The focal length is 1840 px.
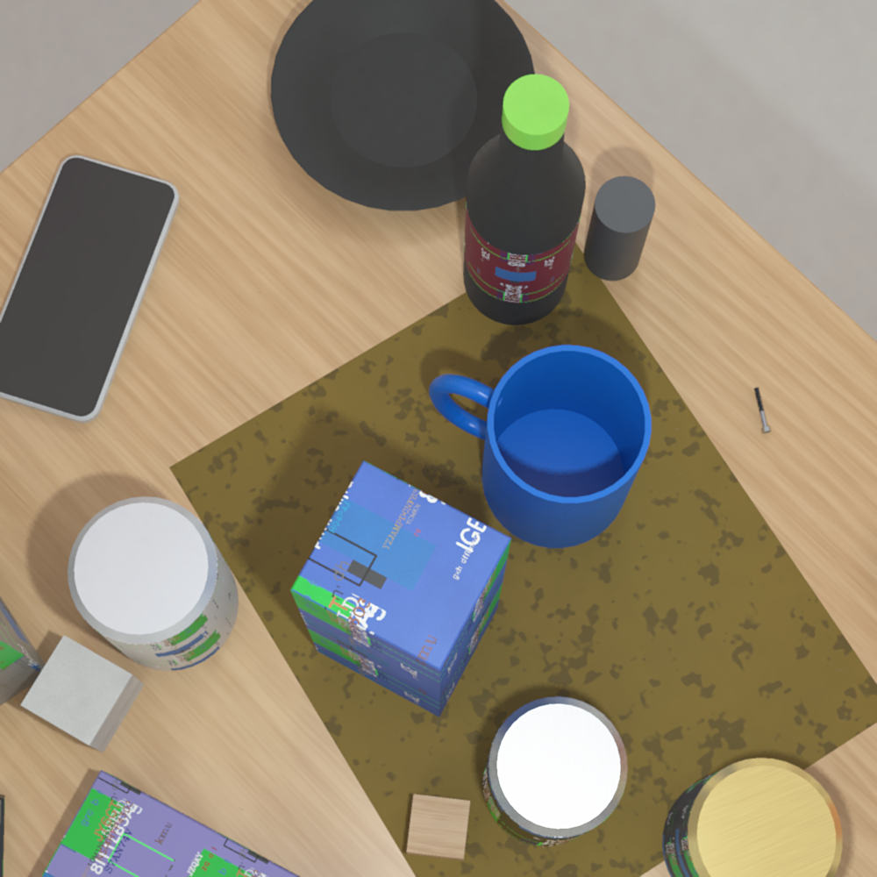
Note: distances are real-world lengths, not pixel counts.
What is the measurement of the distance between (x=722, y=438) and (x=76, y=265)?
381 millimetres

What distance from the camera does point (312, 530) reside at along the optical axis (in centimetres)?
102.3

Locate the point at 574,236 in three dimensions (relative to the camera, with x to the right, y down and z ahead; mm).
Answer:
(71, -106, 963)

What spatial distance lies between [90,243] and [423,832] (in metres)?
0.385

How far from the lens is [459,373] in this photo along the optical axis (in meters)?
1.046

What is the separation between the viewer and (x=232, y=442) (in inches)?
40.76

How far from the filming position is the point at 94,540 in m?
0.909

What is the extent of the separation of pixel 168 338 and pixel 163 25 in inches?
37.92

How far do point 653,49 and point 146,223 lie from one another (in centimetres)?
98.9

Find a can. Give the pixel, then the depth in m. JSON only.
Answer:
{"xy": [554, 771], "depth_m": 0.869}

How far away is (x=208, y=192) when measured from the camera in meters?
1.073

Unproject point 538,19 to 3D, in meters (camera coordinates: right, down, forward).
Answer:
(0.105, -0.440, 1.930)

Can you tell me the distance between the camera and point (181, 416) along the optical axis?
103.9cm

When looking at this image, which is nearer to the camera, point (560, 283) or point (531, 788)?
point (531, 788)

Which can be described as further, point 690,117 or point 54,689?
point 690,117

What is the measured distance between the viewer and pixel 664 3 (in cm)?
193.5

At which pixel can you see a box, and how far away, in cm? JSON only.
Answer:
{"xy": [402, 588], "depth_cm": 81.7}

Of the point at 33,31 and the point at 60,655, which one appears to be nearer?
the point at 60,655

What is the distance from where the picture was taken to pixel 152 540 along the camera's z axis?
0.909 meters
